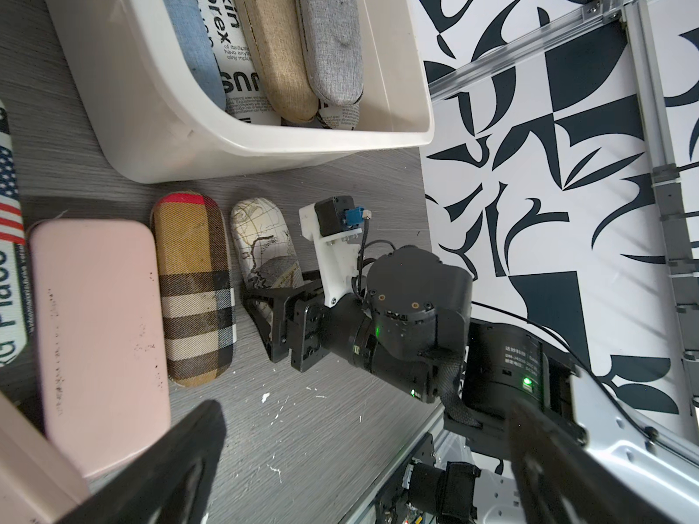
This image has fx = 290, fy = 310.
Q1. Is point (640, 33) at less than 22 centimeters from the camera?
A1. No.

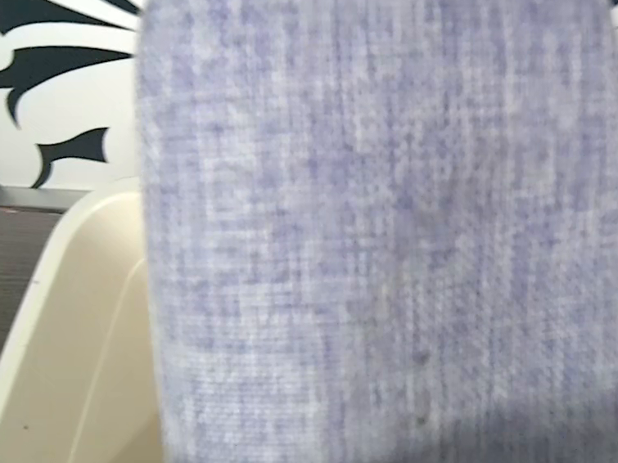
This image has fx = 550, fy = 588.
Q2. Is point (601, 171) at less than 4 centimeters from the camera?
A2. No.

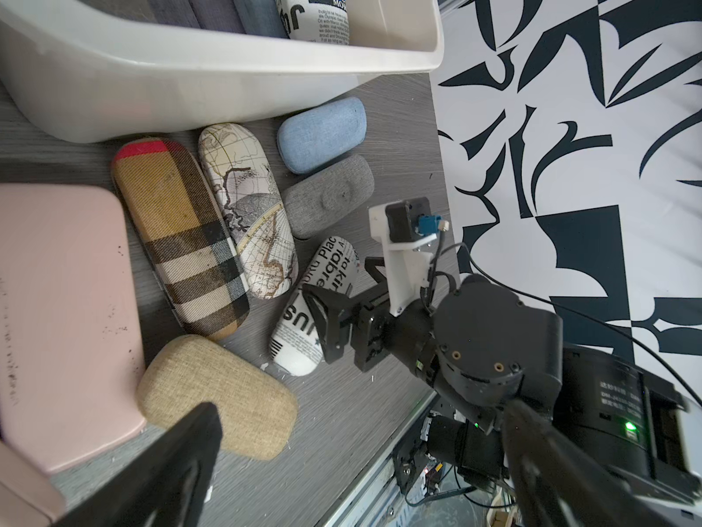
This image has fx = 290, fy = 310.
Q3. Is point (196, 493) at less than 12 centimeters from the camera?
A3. Yes.

